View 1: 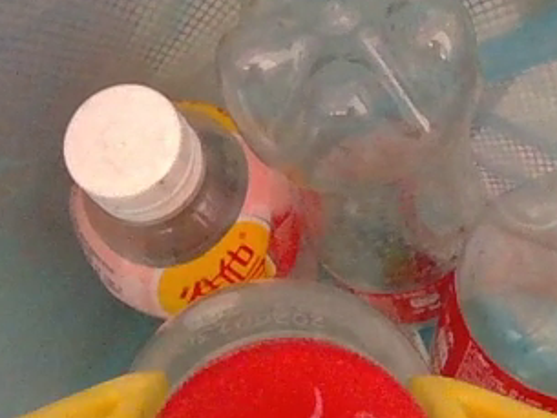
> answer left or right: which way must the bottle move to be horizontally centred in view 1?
Right.
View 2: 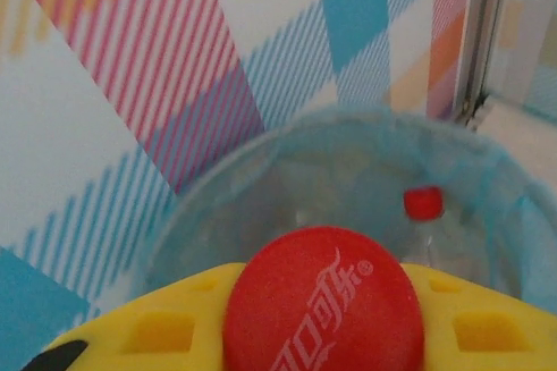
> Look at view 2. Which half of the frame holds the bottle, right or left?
Right.
